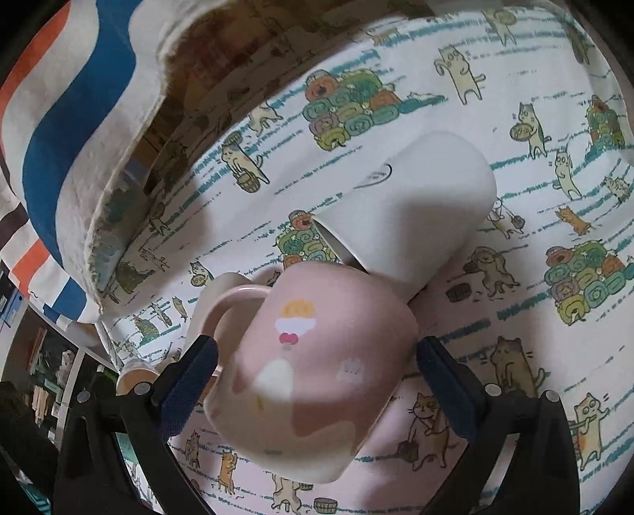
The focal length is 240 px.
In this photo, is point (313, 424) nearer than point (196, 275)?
Yes

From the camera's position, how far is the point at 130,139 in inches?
5.19

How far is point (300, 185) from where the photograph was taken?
202 mm

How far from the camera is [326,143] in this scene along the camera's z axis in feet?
0.573

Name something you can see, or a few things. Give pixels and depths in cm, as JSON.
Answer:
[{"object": "white cup", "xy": [411, 206], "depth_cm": 11.7}, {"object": "pink mug", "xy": [308, 372], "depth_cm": 8.2}]

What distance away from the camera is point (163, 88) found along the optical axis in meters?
0.112

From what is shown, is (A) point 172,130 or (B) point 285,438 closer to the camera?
(B) point 285,438

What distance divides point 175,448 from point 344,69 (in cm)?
40.3

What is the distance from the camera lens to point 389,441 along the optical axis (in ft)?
0.352

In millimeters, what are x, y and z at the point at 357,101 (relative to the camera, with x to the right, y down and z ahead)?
(30, -123, 149)

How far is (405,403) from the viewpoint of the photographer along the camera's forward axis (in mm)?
118

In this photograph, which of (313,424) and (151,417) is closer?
(151,417)

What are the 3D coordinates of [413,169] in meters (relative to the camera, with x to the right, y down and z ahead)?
(0.054, -0.055, 0.122)

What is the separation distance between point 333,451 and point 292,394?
3.0 centimetres

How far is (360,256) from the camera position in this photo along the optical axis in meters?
0.114

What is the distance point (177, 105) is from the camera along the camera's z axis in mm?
268

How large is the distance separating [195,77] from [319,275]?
36.2 cm

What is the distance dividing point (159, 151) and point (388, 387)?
443 mm
